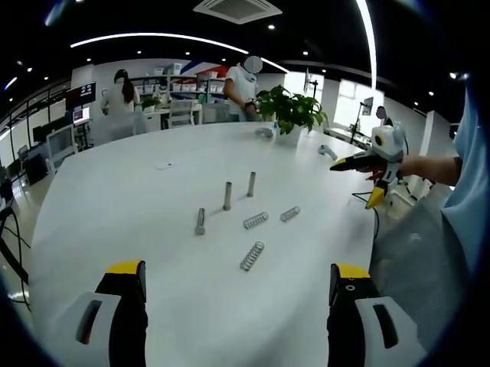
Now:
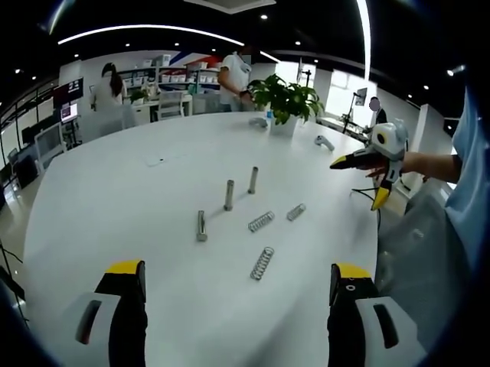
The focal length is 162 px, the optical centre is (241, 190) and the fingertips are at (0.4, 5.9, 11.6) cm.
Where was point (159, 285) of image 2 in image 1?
[159, 276]
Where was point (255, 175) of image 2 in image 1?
[253, 179]
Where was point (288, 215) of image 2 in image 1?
[282, 216]
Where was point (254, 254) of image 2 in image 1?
[246, 249]
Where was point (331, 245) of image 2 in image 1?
[324, 245]
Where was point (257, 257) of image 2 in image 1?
[248, 250]
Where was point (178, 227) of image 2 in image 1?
[180, 223]
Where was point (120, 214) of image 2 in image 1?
[128, 211]
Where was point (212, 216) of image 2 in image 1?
[212, 214]
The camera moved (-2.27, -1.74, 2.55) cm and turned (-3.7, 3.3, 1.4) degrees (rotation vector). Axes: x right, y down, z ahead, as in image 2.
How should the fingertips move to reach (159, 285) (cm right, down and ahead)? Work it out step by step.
Match in image 1: (159, 276)
Lens distortion: too large to triangulate
Depth: about 16.0 cm
Right of the camera: about -10.4 cm
Down from the camera: about 12.0 cm
From the fingertips = (right, down, depth) - fingertips = (-10.4, 12.0, 16.0) - (0.4, 5.9, 11.6) = (-10.8, 6.1, 4.4) cm
Would the fingertips close on that exact spot? no
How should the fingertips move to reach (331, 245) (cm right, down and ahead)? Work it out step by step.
Match in image 1: (324, 245)
Lens distortion: too large to triangulate
Depth: about 24.5 cm
Right of the camera: about 15.9 cm
Down from the camera: about 9.8 cm
From the fingertips = (right, down, depth) - fingertips = (15.9, 9.8, 24.5) - (0.4, 5.9, 11.6) = (15.5, 3.9, 12.9) cm
Would the fingertips close on that exact spot? no
